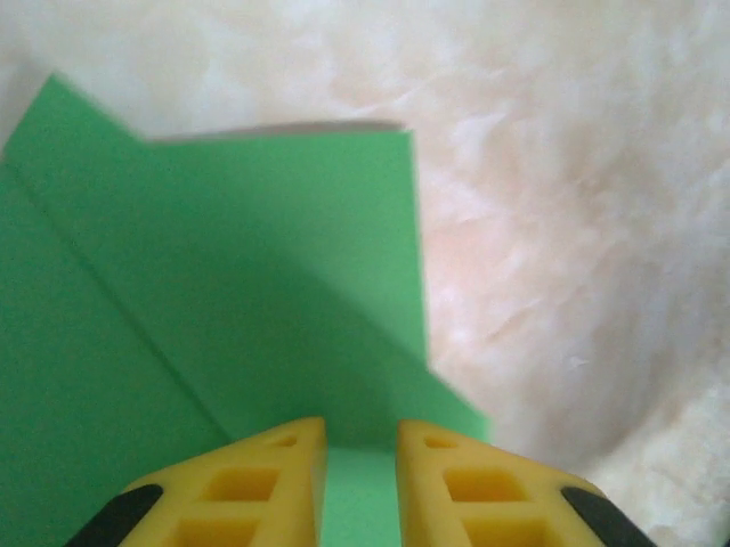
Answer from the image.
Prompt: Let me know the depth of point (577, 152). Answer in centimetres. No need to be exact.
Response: 16 centimetres.

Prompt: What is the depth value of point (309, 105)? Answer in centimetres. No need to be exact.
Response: 10 centimetres.

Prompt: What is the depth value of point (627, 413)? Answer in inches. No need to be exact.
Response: 8 inches.

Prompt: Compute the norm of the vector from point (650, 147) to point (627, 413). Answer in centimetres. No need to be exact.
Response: 12 centimetres.

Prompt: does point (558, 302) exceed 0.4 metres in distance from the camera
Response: No.

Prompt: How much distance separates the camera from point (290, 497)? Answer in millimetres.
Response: 62 millimetres.

